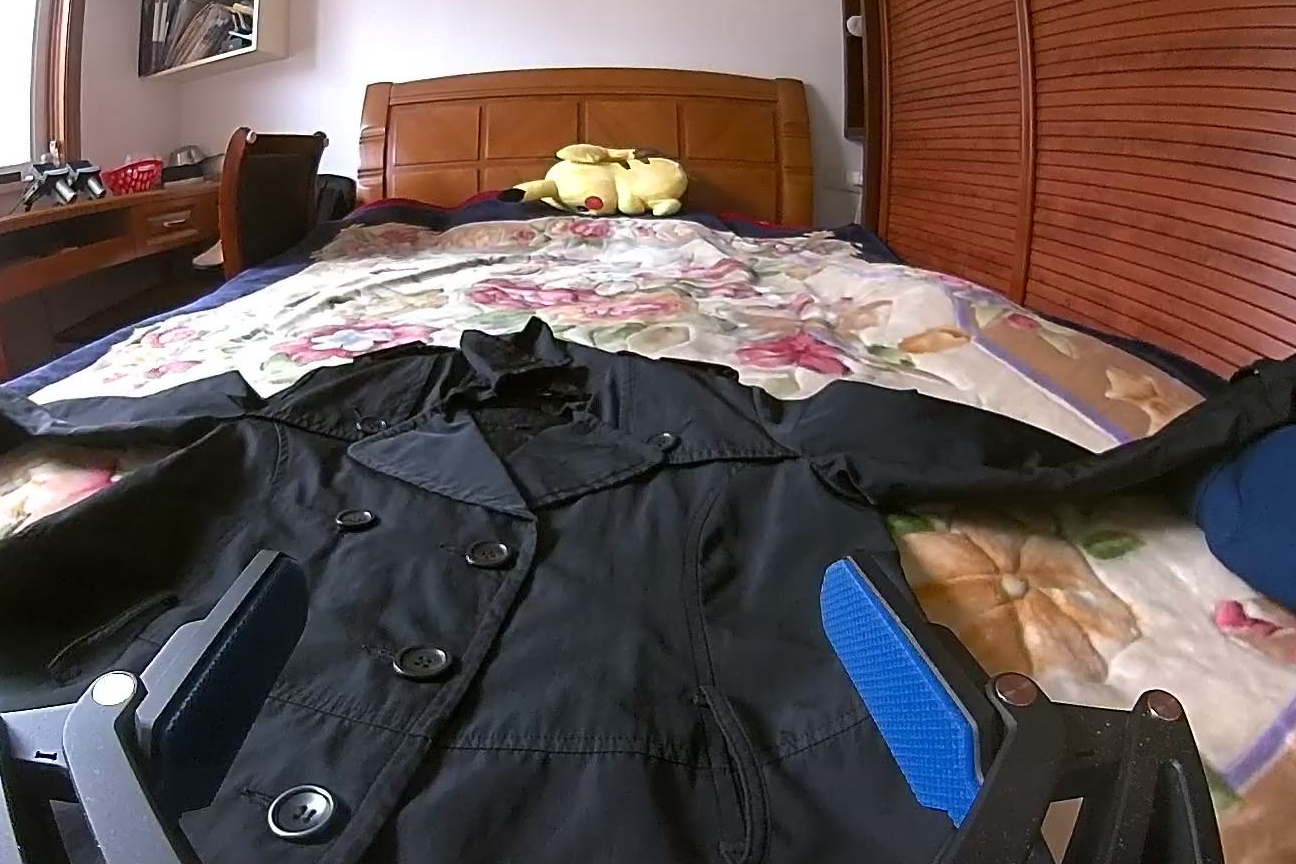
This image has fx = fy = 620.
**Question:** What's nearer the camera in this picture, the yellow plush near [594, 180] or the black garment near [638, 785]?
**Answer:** The black garment

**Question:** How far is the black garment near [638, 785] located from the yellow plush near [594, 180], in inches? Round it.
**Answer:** About 61 inches

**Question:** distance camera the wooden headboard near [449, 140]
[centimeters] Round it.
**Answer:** About 177 centimeters

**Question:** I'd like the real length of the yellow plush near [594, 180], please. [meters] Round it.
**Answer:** About 0.37 meters

